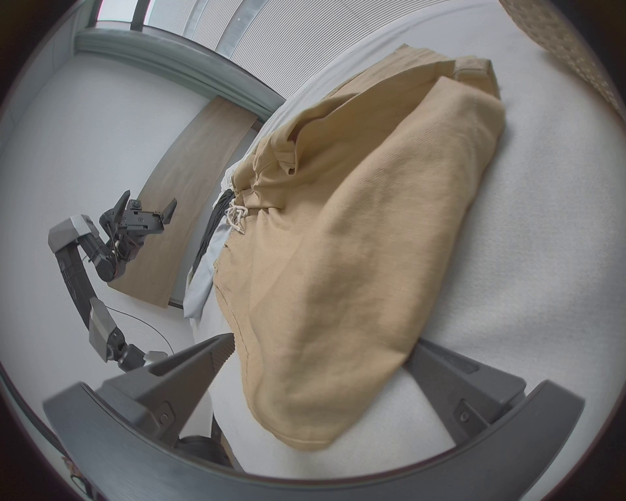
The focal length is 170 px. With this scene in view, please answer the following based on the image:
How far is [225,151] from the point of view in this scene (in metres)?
0.972

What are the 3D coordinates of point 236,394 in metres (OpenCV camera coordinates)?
(-0.084, 0.160, 0.144)

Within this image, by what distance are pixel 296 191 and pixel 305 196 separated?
1.8 cm

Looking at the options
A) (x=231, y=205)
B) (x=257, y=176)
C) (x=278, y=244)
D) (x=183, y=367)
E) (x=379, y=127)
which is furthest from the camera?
(x=231, y=205)

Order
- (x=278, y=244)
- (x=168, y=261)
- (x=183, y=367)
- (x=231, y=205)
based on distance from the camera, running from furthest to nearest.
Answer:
(x=168, y=261) > (x=231, y=205) > (x=278, y=244) > (x=183, y=367)

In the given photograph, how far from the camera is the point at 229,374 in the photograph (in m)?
0.170

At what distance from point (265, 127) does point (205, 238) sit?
30.50 inches

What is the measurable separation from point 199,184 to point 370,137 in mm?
1105

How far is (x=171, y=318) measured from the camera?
793 mm

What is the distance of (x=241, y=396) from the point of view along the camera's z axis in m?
0.137

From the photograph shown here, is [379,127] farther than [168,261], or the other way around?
[168,261]

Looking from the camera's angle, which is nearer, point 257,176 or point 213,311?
point 257,176

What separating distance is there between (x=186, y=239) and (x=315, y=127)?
1.001 meters

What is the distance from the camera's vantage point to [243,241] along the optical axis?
0.930 feet

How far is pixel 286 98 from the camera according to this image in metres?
0.996

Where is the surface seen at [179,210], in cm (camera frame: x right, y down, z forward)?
(-75.9, -23.6, 80.0)

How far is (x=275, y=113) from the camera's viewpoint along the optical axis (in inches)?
35.03

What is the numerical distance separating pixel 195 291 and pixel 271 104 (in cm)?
134.7

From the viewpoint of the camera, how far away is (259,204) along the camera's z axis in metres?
0.211

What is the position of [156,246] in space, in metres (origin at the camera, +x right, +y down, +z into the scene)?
(-0.843, -0.025, 0.712)

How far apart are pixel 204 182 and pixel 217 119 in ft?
1.740

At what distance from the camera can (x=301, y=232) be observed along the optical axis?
0.488ft

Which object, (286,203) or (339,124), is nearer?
(339,124)
